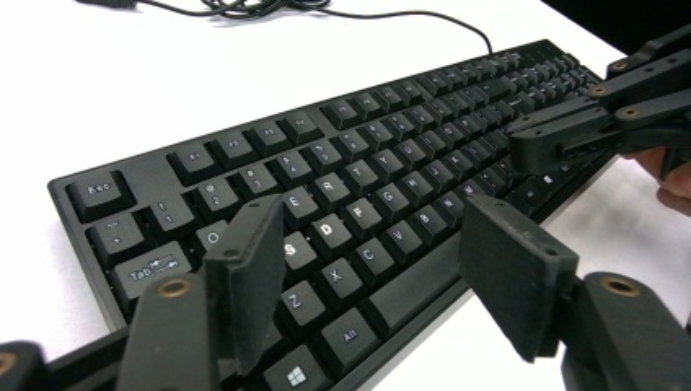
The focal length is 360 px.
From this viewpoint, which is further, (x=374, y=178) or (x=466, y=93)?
(x=466, y=93)

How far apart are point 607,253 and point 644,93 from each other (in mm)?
107

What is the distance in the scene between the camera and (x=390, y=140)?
198mm

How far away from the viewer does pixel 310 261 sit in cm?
14.2

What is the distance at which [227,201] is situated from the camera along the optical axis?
147mm

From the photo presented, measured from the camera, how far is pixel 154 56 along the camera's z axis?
8.65 inches

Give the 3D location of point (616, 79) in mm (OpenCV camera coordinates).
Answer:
(133, -57, 171)

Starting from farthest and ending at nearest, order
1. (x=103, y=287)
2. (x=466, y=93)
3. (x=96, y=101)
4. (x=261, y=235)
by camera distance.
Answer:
(x=466, y=93) → (x=96, y=101) → (x=103, y=287) → (x=261, y=235)

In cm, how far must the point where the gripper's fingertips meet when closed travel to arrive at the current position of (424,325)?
6.1

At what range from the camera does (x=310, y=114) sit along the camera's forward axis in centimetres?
19.5

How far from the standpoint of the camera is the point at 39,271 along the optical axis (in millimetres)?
133

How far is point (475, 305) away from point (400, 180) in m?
0.07

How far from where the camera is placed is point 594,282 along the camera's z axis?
0.06 m

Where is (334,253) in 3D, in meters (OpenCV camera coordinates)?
(-0.005, 0.024, 0.150)

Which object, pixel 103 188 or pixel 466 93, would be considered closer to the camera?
pixel 103 188

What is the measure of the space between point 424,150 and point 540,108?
13.6 cm

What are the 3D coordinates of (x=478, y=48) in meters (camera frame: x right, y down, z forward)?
(0.131, -0.146, 0.348)

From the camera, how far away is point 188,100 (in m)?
0.20

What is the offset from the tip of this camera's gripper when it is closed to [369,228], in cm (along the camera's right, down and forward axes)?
(0.1, 0.7, 4.6)

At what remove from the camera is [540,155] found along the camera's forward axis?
163mm

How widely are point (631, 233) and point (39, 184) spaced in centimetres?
34.3

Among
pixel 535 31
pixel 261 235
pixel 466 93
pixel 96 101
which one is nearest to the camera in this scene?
pixel 261 235

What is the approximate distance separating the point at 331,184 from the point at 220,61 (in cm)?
13.2

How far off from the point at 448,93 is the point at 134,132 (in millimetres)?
199

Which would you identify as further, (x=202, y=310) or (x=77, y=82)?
(x=77, y=82)

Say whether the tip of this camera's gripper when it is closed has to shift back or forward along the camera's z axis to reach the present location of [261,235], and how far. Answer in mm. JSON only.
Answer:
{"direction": "back", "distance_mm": 33}

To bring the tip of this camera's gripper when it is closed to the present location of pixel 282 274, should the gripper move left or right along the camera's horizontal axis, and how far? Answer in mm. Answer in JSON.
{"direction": "left", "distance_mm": 28}
